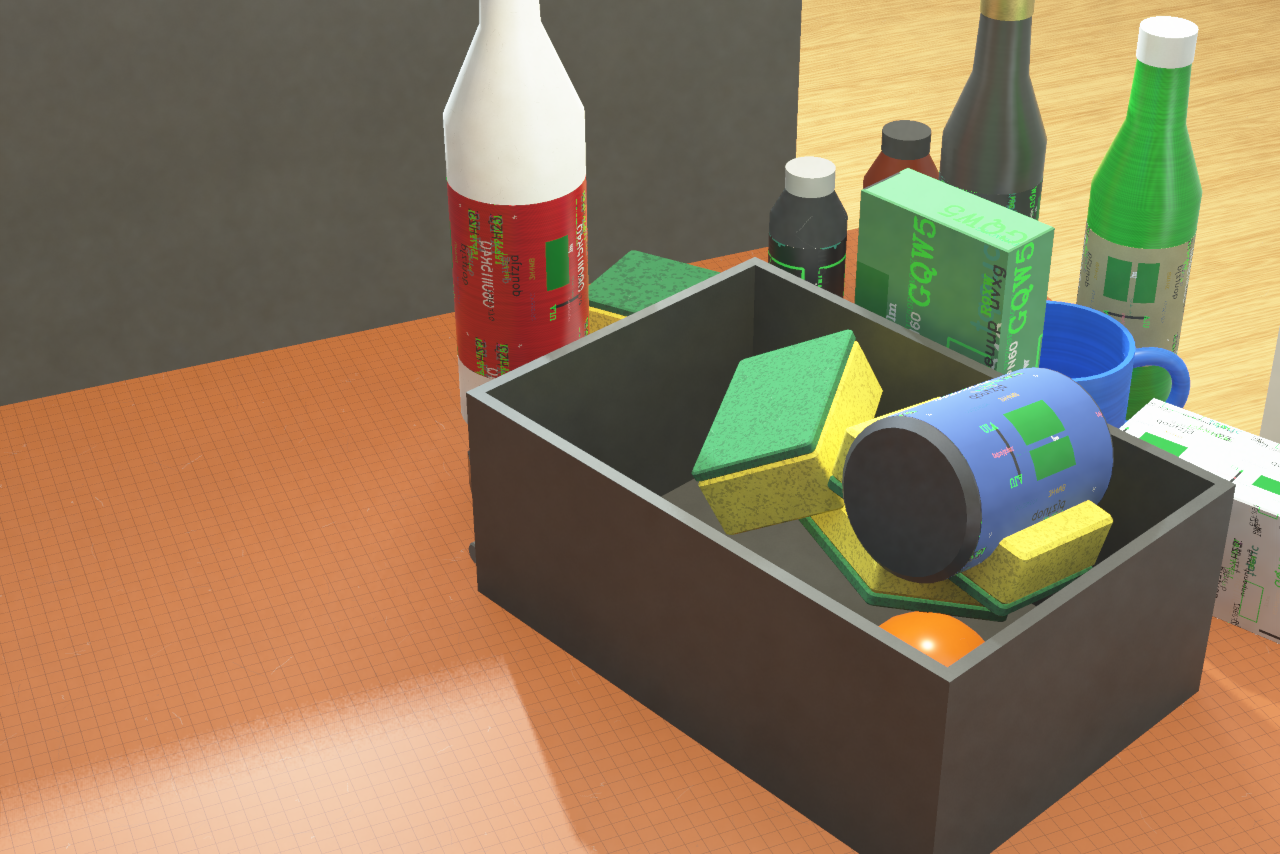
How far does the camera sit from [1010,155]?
1.175 meters

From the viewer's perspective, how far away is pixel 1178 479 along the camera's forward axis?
94.6 cm

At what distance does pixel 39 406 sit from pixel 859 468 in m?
0.549

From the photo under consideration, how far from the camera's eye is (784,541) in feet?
3.591

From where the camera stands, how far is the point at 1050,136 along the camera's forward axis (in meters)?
3.055

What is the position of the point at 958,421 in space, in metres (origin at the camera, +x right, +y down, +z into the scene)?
(0.135, -0.002, 0.881)

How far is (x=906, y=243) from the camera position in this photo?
1044mm

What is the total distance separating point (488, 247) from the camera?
1.118 m

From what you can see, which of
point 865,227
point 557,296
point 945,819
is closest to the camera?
point 945,819

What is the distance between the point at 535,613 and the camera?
3.380 ft

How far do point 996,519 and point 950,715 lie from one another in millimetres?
93

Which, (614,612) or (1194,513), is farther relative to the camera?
(614,612)

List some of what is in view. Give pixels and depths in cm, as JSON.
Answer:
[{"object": "sponge", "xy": [785, 432], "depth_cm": 96.3}, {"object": "bottle", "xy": [810, 225], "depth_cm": 123.9}]

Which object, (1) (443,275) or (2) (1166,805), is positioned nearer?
(2) (1166,805)

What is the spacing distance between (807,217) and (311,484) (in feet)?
1.099

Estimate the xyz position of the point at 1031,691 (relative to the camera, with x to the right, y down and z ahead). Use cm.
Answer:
(16.4, 11.1, 86.9)

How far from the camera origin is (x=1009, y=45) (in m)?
1.154

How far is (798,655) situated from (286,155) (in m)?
0.735
